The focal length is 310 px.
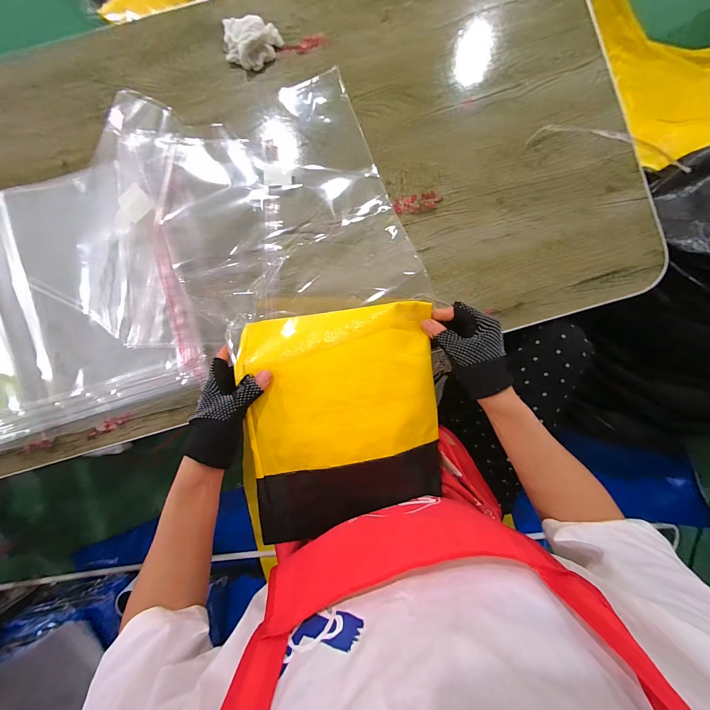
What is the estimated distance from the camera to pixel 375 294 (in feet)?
1.476

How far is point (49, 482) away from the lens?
0.906 m

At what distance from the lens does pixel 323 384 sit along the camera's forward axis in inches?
14.38

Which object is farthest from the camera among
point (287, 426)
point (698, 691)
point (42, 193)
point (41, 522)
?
point (41, 522)

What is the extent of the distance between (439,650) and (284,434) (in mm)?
233

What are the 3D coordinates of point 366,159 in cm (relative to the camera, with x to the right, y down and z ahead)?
(1.7, -27.5, 43.4)

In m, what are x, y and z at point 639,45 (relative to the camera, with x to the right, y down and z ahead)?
(0.670, -0.728, 0.727)

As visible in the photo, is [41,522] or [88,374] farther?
[41,522]

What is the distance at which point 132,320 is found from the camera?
0.434 metres

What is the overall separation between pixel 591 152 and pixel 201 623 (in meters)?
0.765

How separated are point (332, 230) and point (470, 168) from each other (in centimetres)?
22.1

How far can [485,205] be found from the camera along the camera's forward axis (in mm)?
452

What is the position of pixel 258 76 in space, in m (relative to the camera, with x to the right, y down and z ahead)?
(-0.142, -0.411, 0.456)

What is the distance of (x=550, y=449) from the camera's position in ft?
1.172

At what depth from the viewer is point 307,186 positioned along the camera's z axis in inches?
17.64

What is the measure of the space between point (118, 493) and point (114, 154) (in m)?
0.889

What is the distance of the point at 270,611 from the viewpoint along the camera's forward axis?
0.262 metres

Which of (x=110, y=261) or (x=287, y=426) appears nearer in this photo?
(x=287, y=426)

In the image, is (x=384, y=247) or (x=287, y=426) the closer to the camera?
(x=287, y=426)

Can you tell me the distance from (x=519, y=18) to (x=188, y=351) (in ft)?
2.259

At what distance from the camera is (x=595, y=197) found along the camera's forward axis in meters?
0.457

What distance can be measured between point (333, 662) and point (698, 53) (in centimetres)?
140.2

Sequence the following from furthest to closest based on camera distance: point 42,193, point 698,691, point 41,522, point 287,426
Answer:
point 41,522, point 42,193, point 287,426, point 698,691
